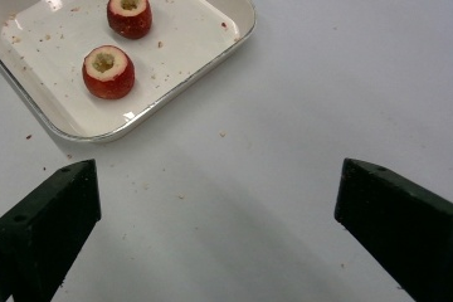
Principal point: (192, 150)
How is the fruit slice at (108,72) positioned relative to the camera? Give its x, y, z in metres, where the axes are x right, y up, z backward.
(-0.047, 0.044, -0.155)
